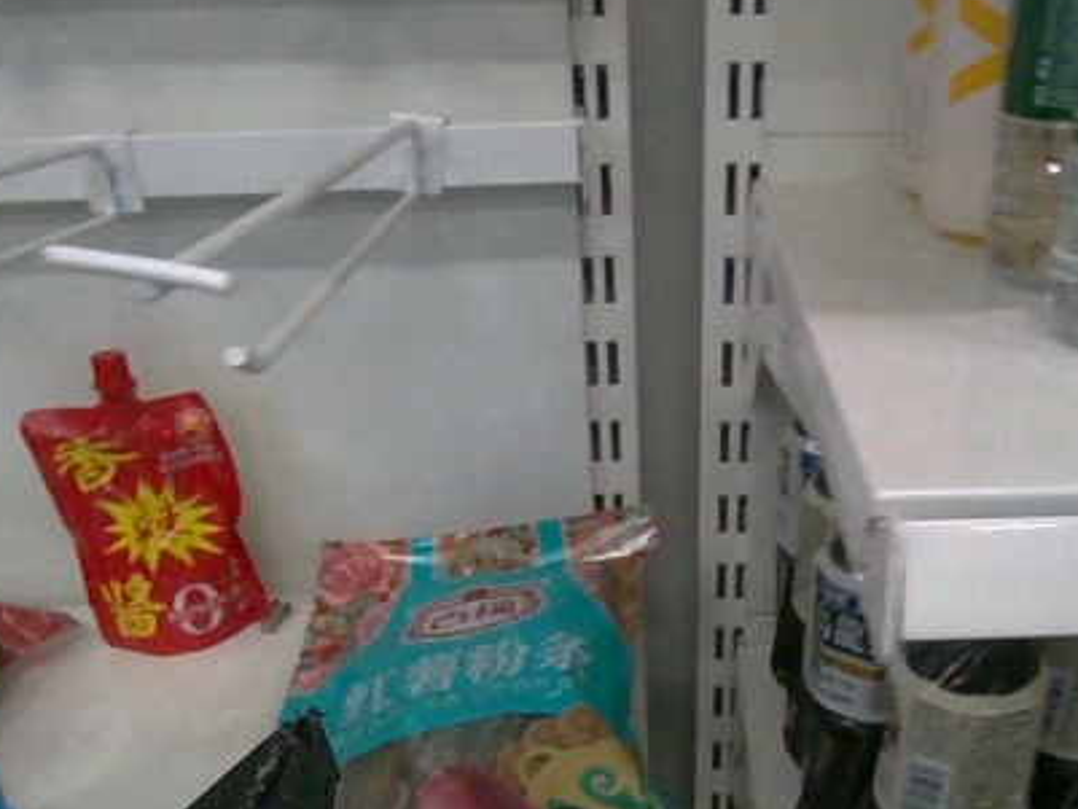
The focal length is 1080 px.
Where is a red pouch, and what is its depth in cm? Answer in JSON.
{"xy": [151, 525], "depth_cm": 58.5}
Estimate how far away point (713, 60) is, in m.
0.536
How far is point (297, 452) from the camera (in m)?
0.625
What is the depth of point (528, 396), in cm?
62.3
